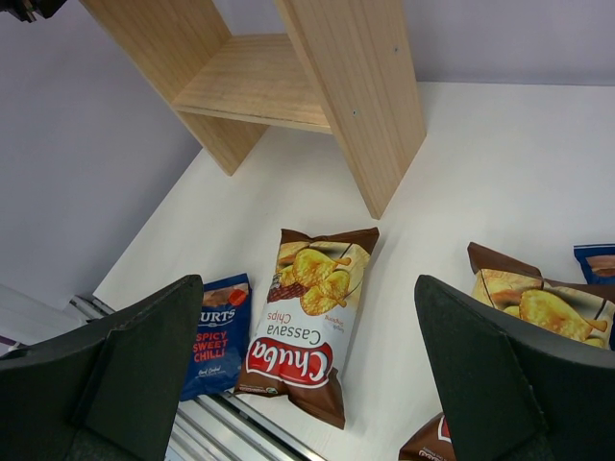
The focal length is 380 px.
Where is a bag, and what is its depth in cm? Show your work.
Pixel: (295, 359)
Opposite edges: (291, 400), (320, 237)
Size in pixels = sqrt((320 - 291)^2 + (400 - 237)^2) = 166 px
Physical size: about 23.7 cm
Depth = focal length * physical size / size in pixels = 380 * 23.7 / 166 = 54.3 cm
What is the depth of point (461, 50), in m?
0.701
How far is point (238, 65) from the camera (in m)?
0.673
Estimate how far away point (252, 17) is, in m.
0.860
